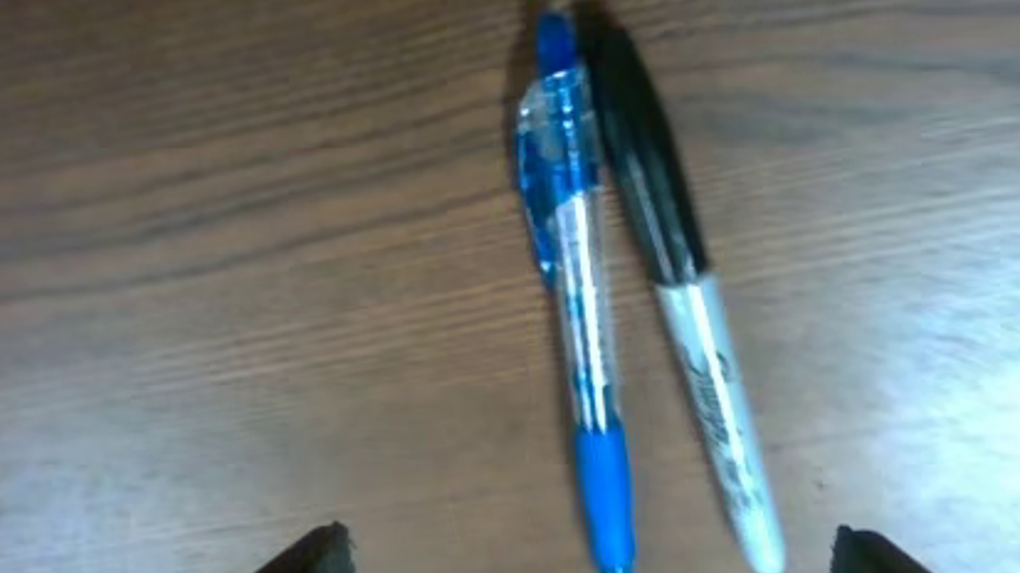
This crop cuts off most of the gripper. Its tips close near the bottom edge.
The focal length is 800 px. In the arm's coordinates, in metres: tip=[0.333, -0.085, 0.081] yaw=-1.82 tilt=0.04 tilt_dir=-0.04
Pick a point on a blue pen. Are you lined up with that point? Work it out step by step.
Blue pen: at (559, 142)
Where the gripper would land: (602, 291)
Offset right in the image ~ -0.009 m
Offset up in the image ~ 0.033 m
Image right, in the arm's axes = (cos(yaw), sin(yaw)) = (cos(-1.82), sin(-1.82)) = (-0.247, -0.969)
Image up, in the arm's axes = (-sin(yaw), cos(yaw)) = (0.969, -0.247)
Move = offset right * image right + offset up * image up = -0.009 * (-0.247, -0.969) + 0.033 * (0.969, -0.247) = (0.034, 0.001) m
Target = tip + move = (0.333, -0.085) + (0.034, 0.001) = (0.367, -0.084) m
Distance to move = sqrt(0.034**2 + 0.001**2) = 0.034 m
Lined up (within 0.02 m)? 0.034 >= 0.02, so no
